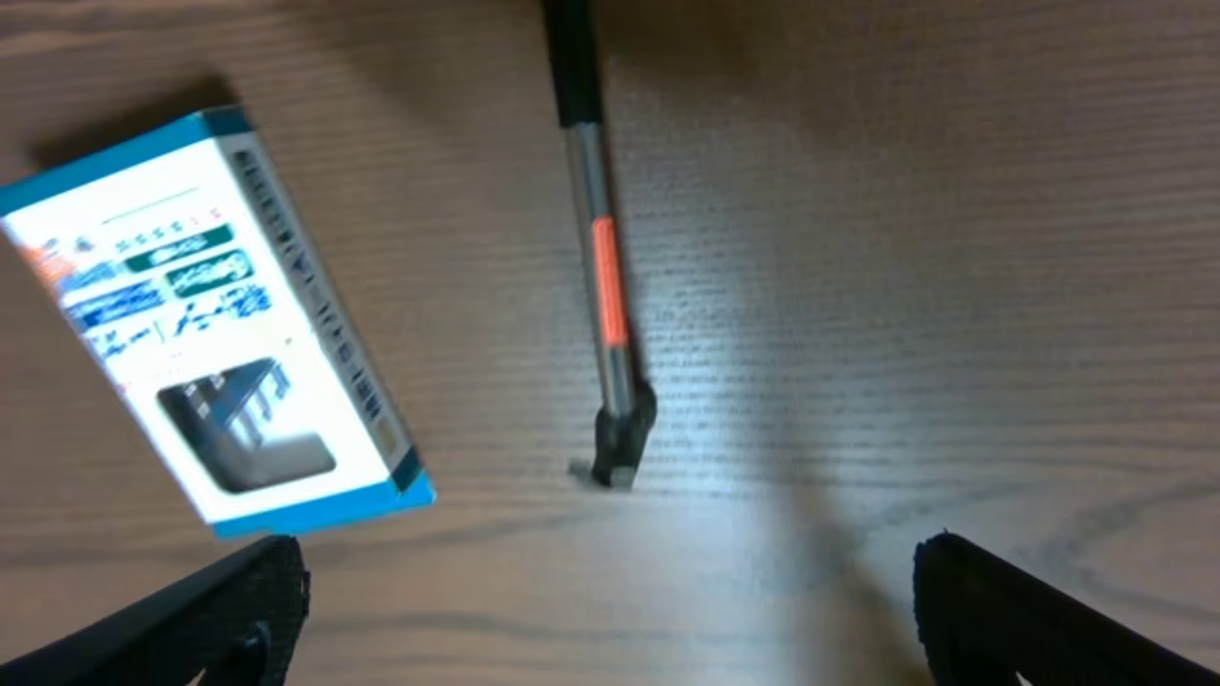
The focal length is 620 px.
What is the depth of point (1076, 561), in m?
0.232
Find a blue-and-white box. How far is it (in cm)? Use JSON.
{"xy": [155, 229], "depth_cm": 18.2}
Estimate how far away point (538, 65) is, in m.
0.177
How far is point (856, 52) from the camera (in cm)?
17.0
